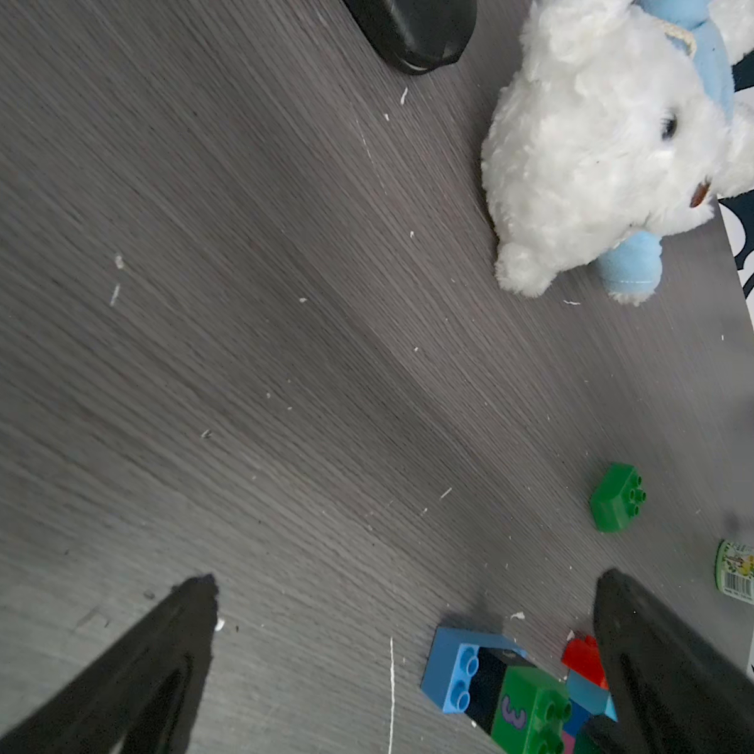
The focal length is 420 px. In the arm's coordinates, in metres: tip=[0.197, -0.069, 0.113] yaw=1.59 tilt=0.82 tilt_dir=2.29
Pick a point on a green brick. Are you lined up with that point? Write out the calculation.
Green brick: at (535, 700)
Going straight down, the gripper lands at: (246, 498)
Offset right in the picture: about 0.118 m
Offset up in the picture: about -0.100 m
Picture right, in the arm's axes = (cos(yaw), sin(yaw)) = (cos(1.59), sin(1.59)) = (-0.019, 1.000)
Picture up, in the arm's axes = (-sin(yaw), cos(yaw)) = (-1.000, -0.019)
Move = offset right * picture right + offset up * picture up = 0.118 * (-0.019, 1.000) + (-0.100) * (-1.000, -0.019) = (0.098, 0.120) m
Goal = tip + move = (0.197, -0.069) + (0.098, 0.120) = (0.295, 0.051) m
Length of the move = sqrt(0.098^2 + 0.120^2) = 0.155 m
Lined up (within 0.02 m)? 0.155 >= 0.02, so no
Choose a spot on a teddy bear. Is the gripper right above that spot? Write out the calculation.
Teddy bear: at (622, 137)
Going straight down, the gripper lands at: (246, 498)
Offset right in the picture: about 0.134 m
Offset up in the picture: about 0.145 m
Picture right, in the arm's axes = (cos(yaw), sin(yaw)) = (cos(1.59), sin(1.59)) = (-0.019, 1.000)
Picture up, in the arm's axes = (-sin(yaw), cos(yaw)) = (-1.000, -0.019)
Move = offset right * picture right + offset up * picture up = 0.134 * (-0.019, 1.000) + 0.145 * (-1.000, -0.019) = (-0.148, 0.131) m
Goal = tip + move = (0.197, -0.069) + (-0.148, 0.131) = (0.049, 0.062) m
Length of the move = sqrt((-0.148)^2 + 0.131^2) = 0.198 m
Lined up (within 0.02 m)? 0.198 >= 0.02, so no
